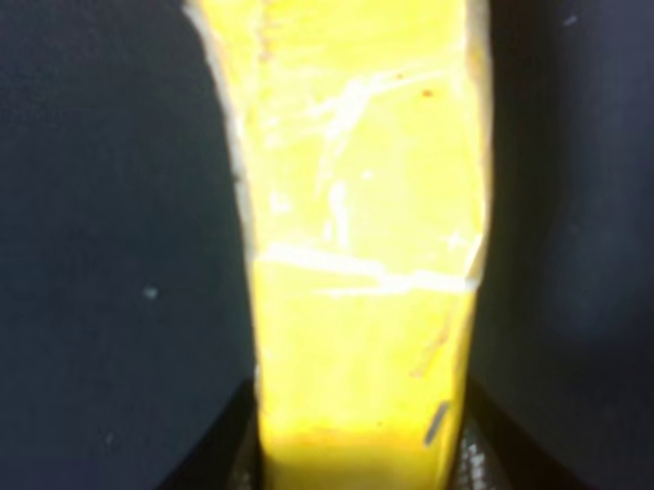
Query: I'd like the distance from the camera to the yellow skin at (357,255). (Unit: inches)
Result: 3.5in
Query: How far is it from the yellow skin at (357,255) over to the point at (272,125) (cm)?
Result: 2.2cm
